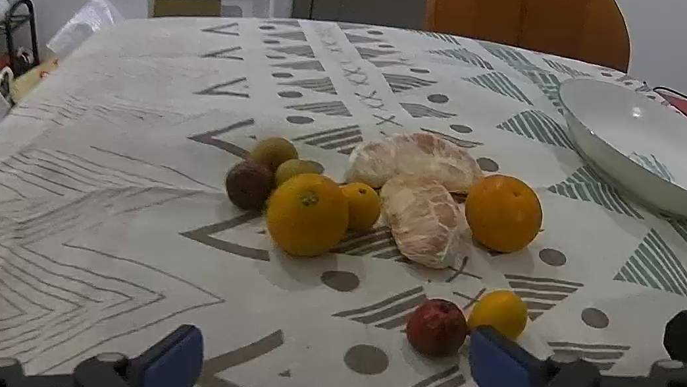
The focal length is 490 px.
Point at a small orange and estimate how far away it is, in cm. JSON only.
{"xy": [503, 208], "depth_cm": 24.2}
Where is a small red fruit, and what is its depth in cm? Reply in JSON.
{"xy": [437, 327], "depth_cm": 19.1}
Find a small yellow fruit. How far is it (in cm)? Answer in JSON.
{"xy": [499, 310], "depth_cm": 20.1}
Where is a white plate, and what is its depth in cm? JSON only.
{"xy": [660, 155], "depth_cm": 39.7}
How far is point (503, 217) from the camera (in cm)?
24.2
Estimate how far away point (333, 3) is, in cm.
167.4
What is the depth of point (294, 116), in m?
0.334
